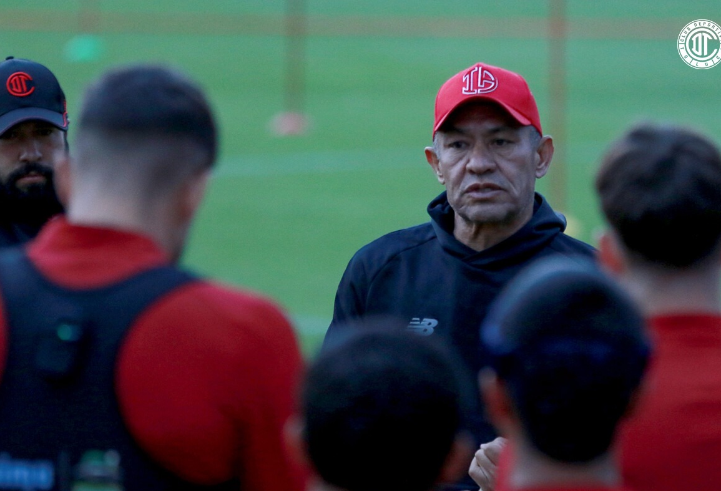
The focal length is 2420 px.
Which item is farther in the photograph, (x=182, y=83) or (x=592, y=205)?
(x=592, y=205)

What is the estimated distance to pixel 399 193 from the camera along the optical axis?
116 ft

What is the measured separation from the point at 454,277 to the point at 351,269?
450 millimetres

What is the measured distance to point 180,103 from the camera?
5.66m

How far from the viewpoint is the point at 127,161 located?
5.55 metres

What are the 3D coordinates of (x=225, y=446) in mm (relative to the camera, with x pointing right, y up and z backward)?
(-296, -441, -5301)

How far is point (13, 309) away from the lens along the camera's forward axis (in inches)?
207

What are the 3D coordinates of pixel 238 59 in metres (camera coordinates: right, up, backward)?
(-3.00, 4.56, -59.24)

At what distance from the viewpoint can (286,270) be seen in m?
27.3

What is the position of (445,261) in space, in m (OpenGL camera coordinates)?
(0.32, -0.06, -9.16)

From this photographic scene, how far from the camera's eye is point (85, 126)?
5663 millimetres

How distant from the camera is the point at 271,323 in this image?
17.7ft

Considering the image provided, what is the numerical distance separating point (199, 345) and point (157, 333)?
95mm

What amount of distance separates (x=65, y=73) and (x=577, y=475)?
160 feet

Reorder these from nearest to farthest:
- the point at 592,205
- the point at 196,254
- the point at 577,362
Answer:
the point at 577,362 → the point at 196,254 → the point at 592,205

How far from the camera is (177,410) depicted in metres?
5.15

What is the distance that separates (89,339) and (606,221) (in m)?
1.29

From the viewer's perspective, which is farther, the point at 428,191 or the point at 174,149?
the point at 428,191

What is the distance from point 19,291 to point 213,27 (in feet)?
195

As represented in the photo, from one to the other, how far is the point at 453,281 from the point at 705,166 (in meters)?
3.56

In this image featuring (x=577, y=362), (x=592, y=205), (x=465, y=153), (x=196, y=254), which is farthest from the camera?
(x=592, y=205)

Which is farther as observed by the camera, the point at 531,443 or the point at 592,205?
the point at 592,205

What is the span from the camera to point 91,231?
17.9 ft
